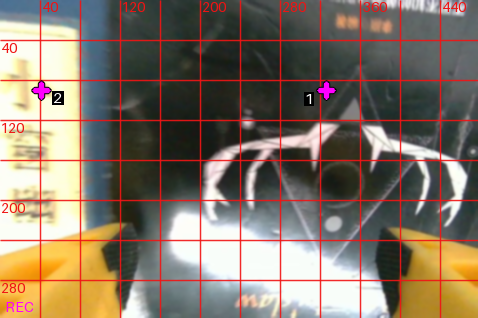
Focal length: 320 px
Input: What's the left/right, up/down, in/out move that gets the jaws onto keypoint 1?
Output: Right by 2.1 centimeters; up by 3.9 centimeters; forward by 2.3 centimeters
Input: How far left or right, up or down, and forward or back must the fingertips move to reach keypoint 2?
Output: Left by 6.5 centimeters; up by 4.0 centimeters; forward by 2.0 centimeters
